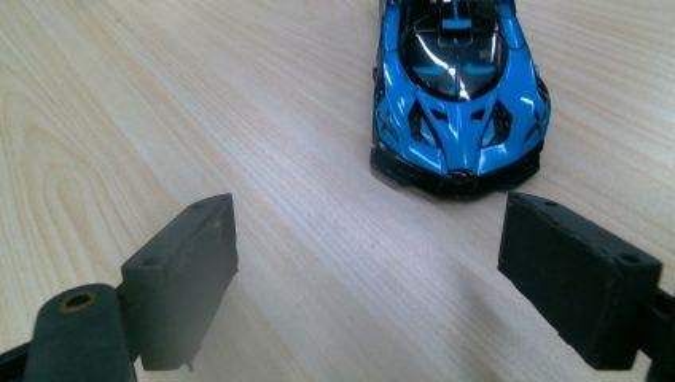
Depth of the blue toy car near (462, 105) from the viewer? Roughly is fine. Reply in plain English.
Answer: Looks like 134 mm.
